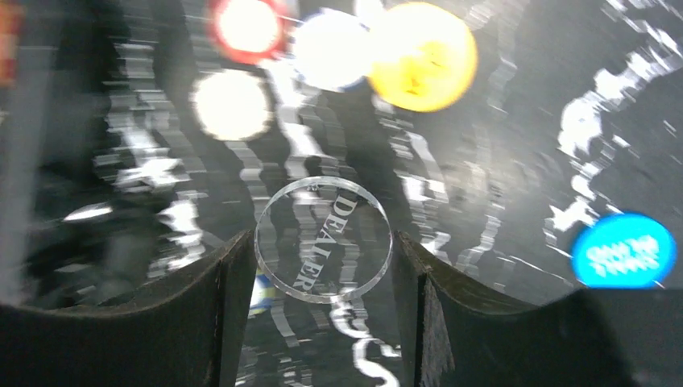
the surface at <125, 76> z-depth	0.202 m
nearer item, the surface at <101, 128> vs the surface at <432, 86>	The surface at <432, 86>
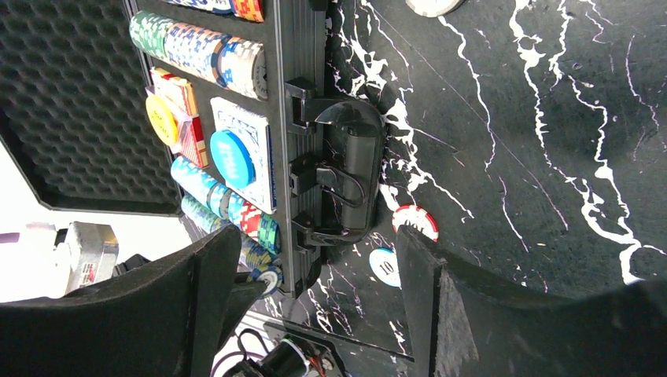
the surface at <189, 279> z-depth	0.098 m
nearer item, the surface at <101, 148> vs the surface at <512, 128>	The surface at <512, 128>
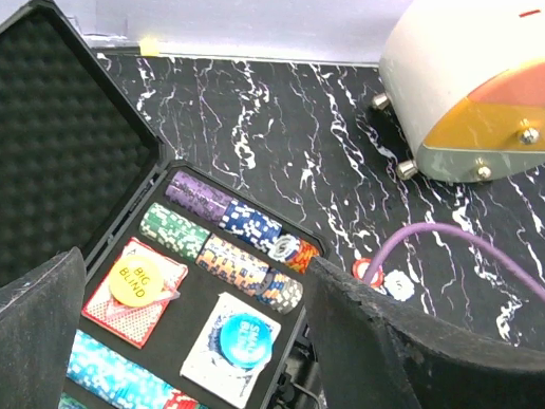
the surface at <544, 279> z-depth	0.675 m
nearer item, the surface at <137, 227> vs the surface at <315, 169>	The surface at <137, 227>
